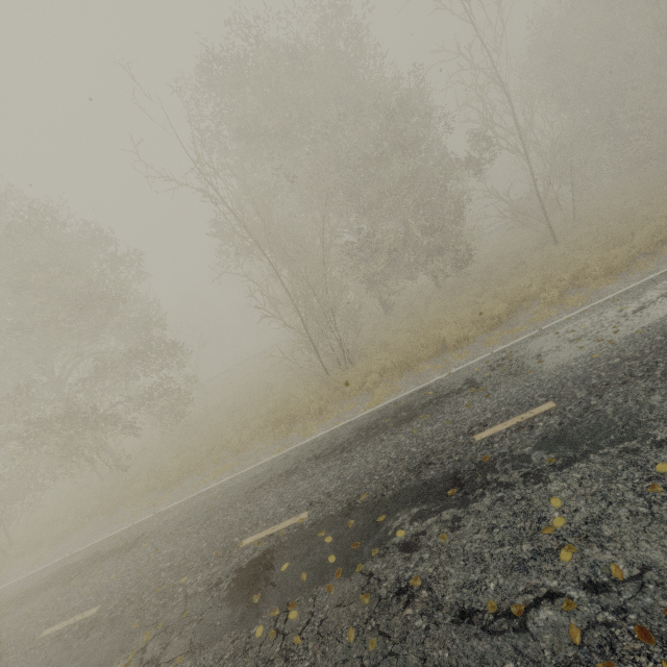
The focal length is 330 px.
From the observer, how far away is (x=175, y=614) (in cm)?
569

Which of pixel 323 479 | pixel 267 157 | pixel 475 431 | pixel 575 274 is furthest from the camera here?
pixel 267 157

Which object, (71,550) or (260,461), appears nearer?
(260,461)

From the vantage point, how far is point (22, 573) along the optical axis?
470 inches

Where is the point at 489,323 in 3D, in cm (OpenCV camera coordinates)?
(534, -34, 1142)

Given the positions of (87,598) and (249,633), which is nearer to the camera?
(249,633)

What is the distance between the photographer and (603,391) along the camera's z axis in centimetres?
559

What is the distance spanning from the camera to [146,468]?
54.7ft

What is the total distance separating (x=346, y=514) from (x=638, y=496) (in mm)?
4094

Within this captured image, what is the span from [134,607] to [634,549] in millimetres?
8118

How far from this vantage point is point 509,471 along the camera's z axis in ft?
16.4

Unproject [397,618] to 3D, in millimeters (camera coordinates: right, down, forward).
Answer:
(745, 3314, 3877)

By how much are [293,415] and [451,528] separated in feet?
30.5

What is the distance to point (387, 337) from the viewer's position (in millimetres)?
17109

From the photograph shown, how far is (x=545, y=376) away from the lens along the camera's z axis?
6832mm

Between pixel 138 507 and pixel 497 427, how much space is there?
13.1 metres

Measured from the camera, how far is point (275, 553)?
5.86m

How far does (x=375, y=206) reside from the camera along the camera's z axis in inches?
682

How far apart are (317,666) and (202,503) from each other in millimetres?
6660

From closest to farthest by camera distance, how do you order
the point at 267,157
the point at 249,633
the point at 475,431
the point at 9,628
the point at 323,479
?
1. the point at 249,633
2. the point at 475,431
3. the point at 323,479
4. the point at 9,628
5. the point at 267,157

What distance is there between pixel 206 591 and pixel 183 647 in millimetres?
883

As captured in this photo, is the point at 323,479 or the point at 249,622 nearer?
the point at 249,622
